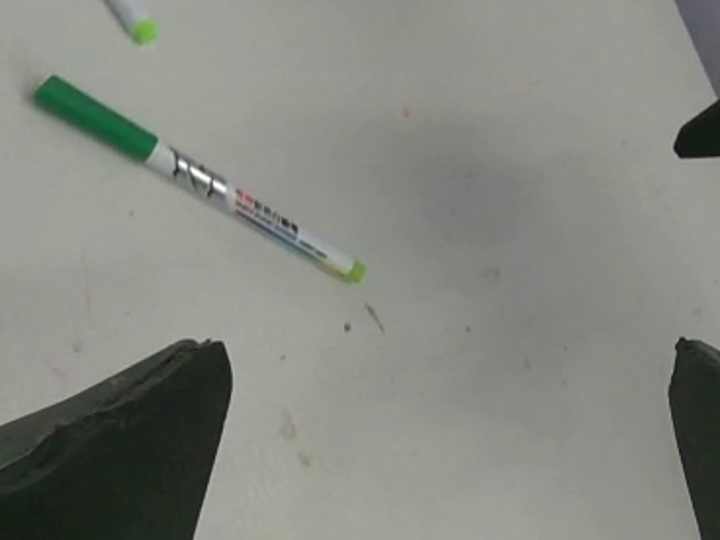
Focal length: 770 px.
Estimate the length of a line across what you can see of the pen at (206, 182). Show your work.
True size ~ 14.2 cm
Opposite edges: (40, 87), (364, 272)
Size in the image = sqrt((364 - 40)**2 + (272 - 87)**2) = 373 px
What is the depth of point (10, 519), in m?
0.079
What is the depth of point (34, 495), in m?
0.083
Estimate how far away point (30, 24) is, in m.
0.273
